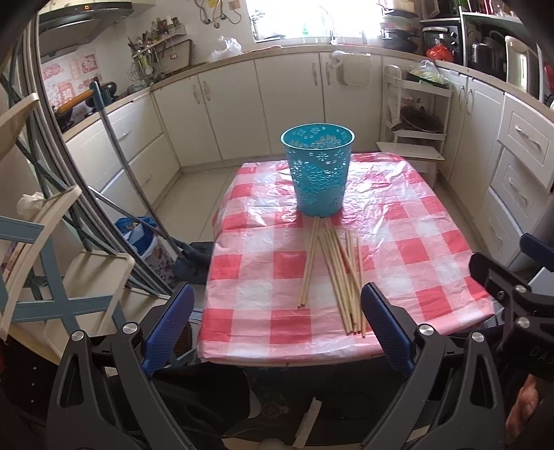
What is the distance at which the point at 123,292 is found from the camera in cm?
45.7

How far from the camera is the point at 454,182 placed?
901 mm

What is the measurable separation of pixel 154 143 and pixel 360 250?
1.444m

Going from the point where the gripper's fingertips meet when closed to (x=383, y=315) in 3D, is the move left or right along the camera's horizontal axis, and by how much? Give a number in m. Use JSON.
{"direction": "right", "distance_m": 0.050}

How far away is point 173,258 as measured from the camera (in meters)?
0.916

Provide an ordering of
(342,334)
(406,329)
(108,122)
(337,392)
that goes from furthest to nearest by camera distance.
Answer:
1. (337,392)
2. (108,122)
3. (342,334)
4. (406,329)

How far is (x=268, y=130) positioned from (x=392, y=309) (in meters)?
1.378

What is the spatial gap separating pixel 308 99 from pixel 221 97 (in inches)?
21.26

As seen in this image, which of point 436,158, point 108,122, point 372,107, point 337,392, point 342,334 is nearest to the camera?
point 342,334

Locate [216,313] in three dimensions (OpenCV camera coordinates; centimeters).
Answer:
(-9.0, 13.6, 30.1)

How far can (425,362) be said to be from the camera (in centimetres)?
4.7

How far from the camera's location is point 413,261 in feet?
1.027

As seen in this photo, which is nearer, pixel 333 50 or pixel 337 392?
pixel 337 392

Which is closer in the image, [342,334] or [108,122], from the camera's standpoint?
[342,334]

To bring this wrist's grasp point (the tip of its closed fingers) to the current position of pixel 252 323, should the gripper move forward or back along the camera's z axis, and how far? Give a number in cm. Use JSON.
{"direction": "forward", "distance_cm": 15.4}

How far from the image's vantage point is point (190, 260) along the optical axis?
0.801 meters

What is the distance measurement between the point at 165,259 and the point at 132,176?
42.4cm

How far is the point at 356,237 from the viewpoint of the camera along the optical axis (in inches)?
14.88

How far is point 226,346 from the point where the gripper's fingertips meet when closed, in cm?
19.9

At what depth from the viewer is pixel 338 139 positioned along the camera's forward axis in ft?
1.301

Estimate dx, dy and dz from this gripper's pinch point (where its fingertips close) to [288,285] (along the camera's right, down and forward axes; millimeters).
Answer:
(21, 60, 197)

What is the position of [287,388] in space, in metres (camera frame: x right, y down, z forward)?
(0.036, 0.506, 0.519)

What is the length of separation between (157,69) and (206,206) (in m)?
1.348

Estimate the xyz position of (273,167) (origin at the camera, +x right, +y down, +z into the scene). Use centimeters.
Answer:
(-0.7, -16.2, 58.7)

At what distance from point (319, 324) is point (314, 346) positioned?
3.4 centimetres

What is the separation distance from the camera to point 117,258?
323 millimetres

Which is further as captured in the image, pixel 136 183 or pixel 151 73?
pixel 151 73
